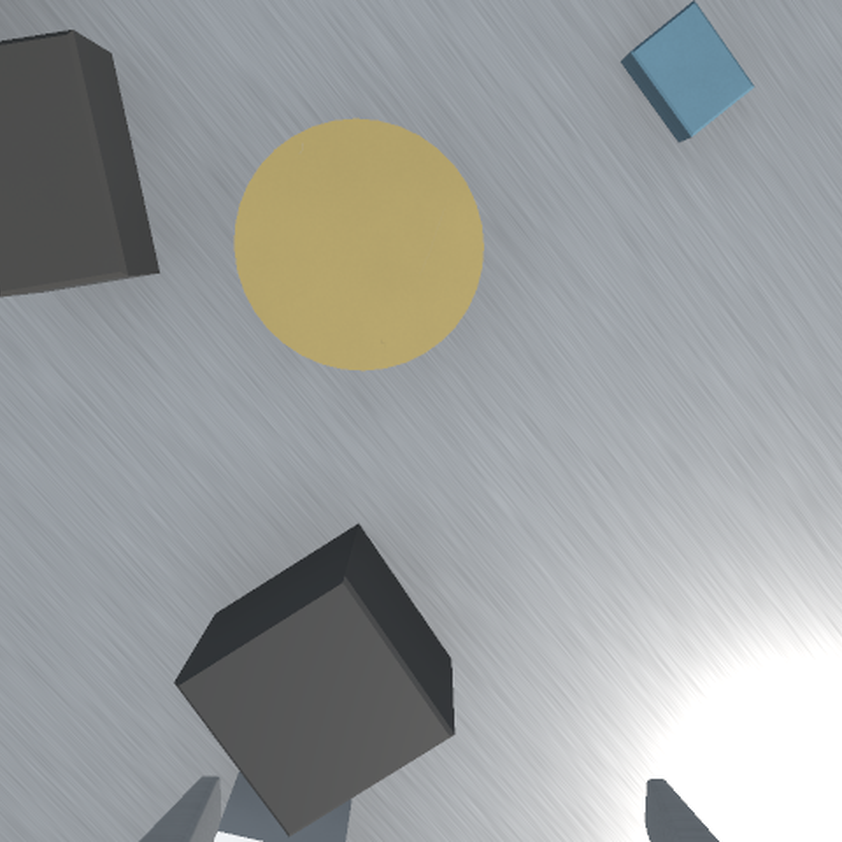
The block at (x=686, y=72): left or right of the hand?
Right.
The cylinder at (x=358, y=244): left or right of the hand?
Left.
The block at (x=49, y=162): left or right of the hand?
Left.
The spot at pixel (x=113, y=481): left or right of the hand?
Left.
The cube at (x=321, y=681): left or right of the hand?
Left.
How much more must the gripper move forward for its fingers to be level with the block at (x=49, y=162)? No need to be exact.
Roughly 5 in.
